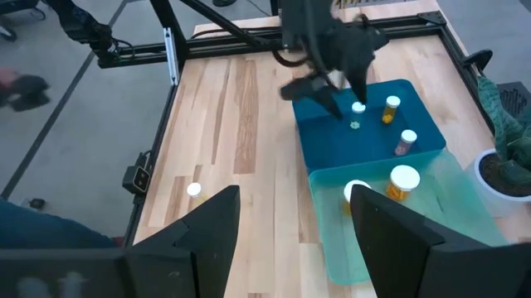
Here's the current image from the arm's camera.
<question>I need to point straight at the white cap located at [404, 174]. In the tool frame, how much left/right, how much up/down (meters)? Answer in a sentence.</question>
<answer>Go 0.218 meters right and 0.138 meters down.</answer>
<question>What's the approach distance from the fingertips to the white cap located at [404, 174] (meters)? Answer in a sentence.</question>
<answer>That'd be 0.313 meters.</answer>
